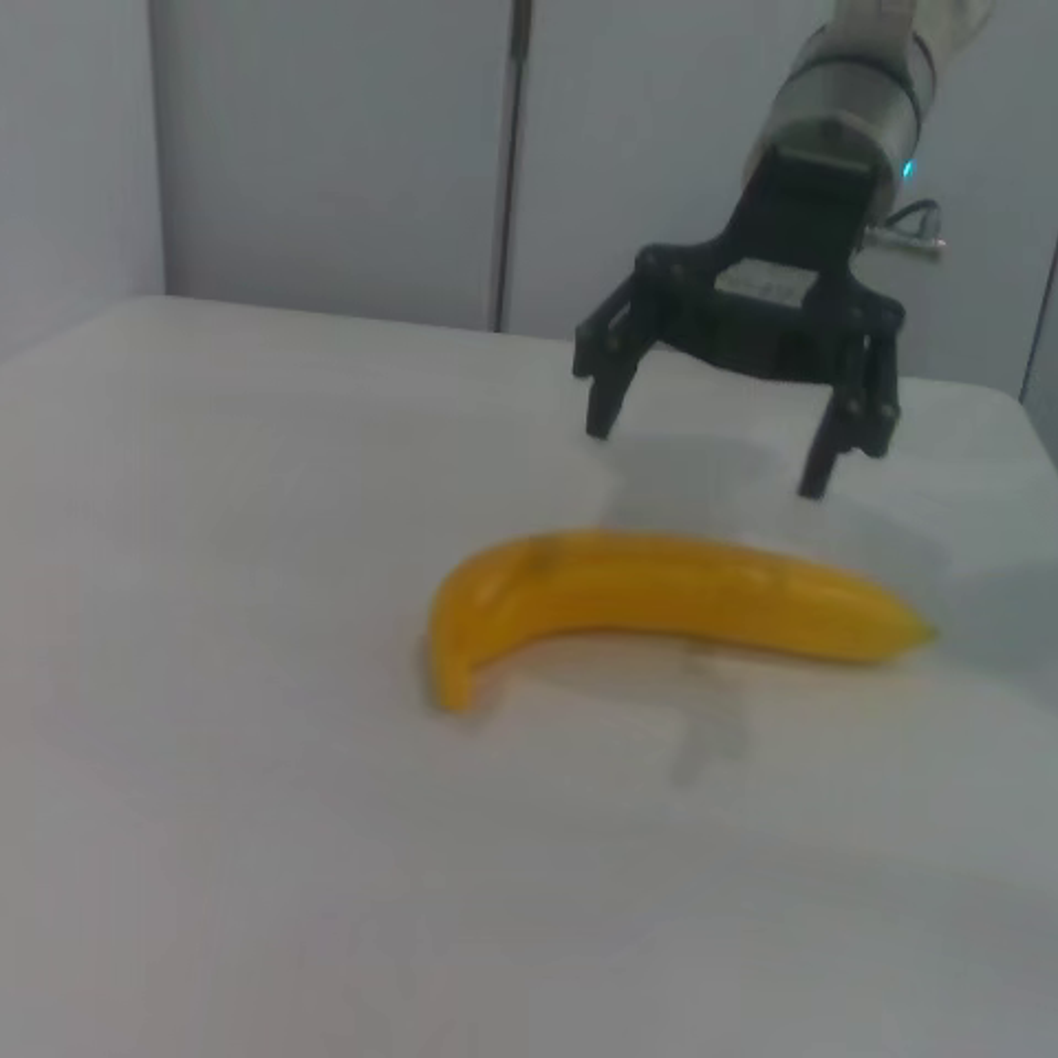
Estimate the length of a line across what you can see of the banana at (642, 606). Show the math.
Physical span ≈ 16.2 cm
Endpoints: (426, 631), (864, 581)
Span in pixels = √((864 − 426)² + (631 − 581)²) = 441 px
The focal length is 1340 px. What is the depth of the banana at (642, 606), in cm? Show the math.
Depth = focal length × physical span ÷ span in pixels = 1340 × 16.2 ÷ 441 = 49.2 cm
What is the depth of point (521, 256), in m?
0.858
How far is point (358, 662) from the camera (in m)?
0.478
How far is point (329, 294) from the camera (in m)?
0.901
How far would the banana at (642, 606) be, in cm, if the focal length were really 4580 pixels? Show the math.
Depth = focal length × physical span ÷ span in pixels = 4580 × 16.2 ÷ 441 = 168.2 cm
